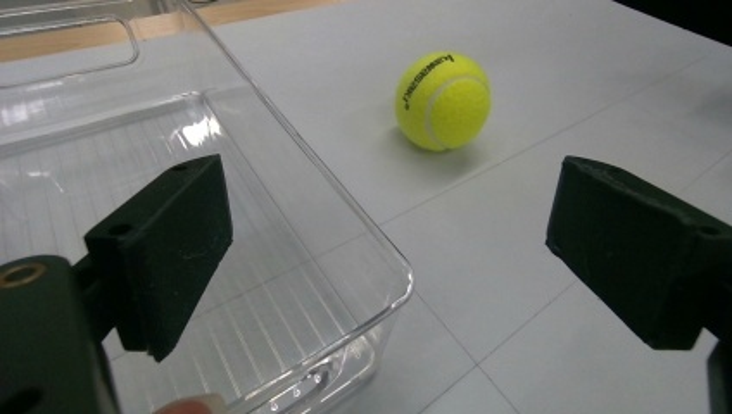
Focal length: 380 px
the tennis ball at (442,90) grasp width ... 6 centimeters.
